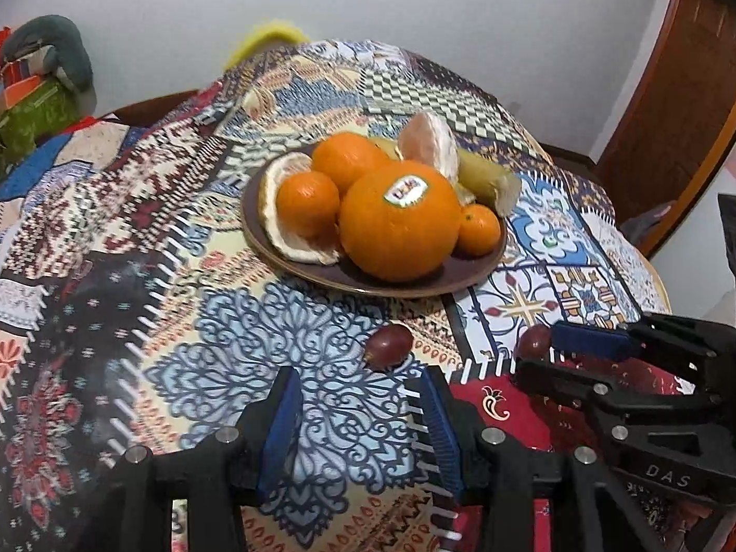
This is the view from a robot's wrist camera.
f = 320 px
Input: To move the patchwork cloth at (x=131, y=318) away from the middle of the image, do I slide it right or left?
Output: Left
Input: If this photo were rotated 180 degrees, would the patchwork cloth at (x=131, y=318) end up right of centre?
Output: Yes
